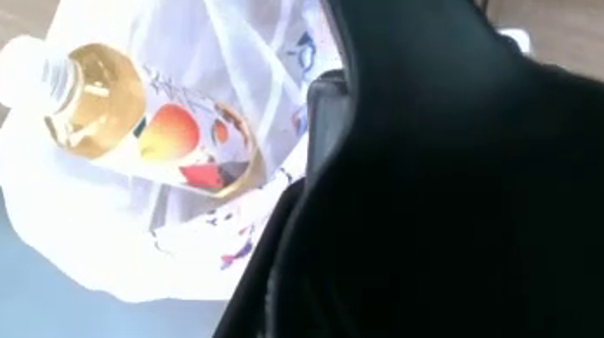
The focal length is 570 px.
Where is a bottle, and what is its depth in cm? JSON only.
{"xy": [129, 120], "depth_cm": 32.4}
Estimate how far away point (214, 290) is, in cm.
39.6
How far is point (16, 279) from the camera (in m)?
1.557
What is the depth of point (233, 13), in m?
0.451
